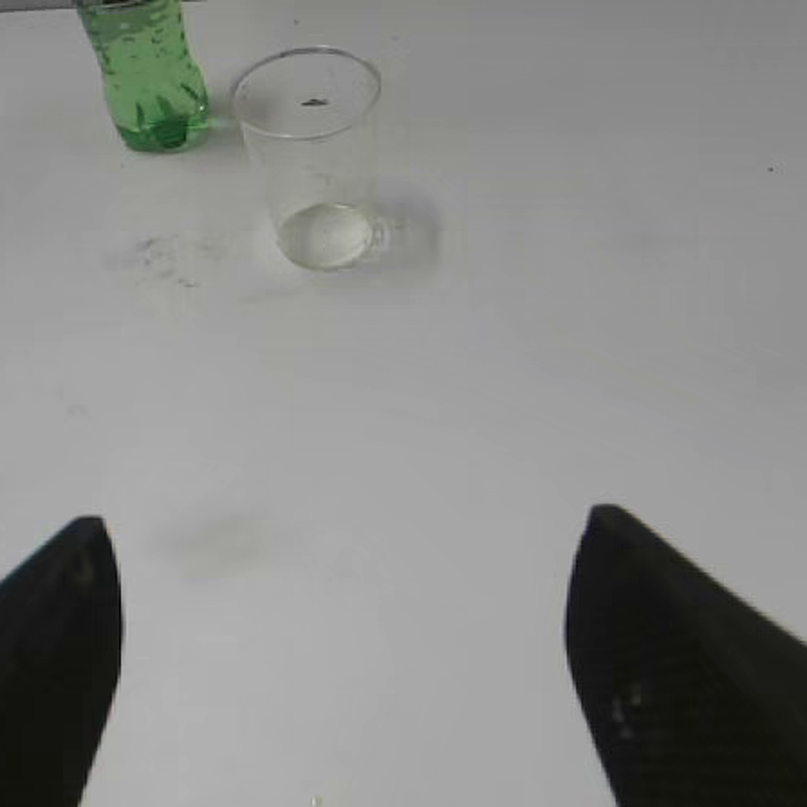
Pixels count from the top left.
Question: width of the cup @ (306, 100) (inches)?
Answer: Around 2.4 in across.

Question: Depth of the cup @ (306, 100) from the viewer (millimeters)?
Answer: Its depth is about 458 mm.

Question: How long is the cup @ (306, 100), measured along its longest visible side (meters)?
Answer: Somewhere around 0.108 m.

